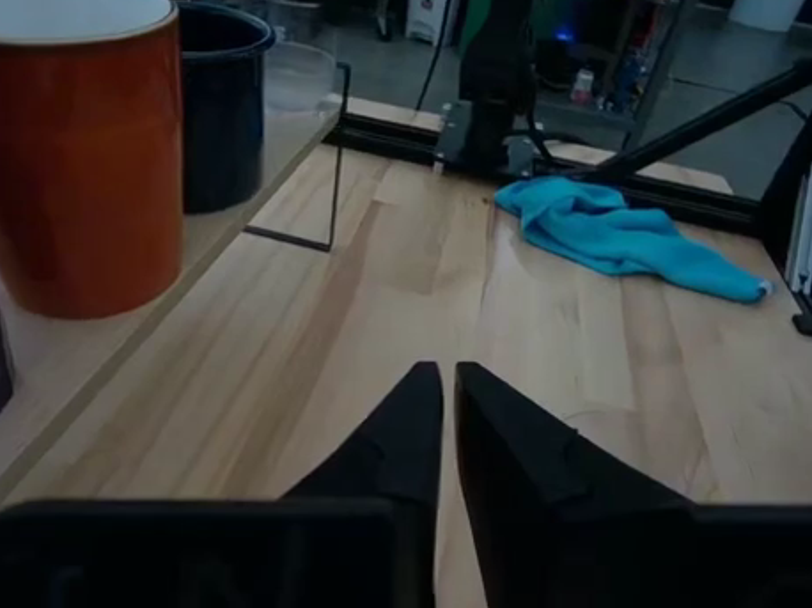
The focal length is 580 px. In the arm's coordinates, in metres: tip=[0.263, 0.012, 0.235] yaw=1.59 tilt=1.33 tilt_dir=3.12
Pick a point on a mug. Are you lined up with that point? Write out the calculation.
Mug: at (59, 39)
Going straight down, the gripper lands: below the image
Error right in the image ≈ -0.120 m
Error up in the image ≈ 0.106 m
Image right, in the arm's axes = (cos(yaw), sin(yaw)) = (cos(1.59), sin(1.59)) = (-0.019, 1.000)
Image up, in the arm's axes = (-sin(yaw), cos(yaw)) = (-1.000, -0.019)
Move = error right × image right + error up × image up = -0.120 × (-0.019, 1.000) + 0.106 × (-1.000, -0.019) = (-0.104, -0.122) m
New position = tip + move = (0.263, 0.012) + (-0.104, -0.122) = (0.159, -0.110) m
Length of the move = √((-0.104)² + (-0.122)²) = 0.160 m
Lined up (within 0.02 m)? 0.160 ≥ 0.02, so no
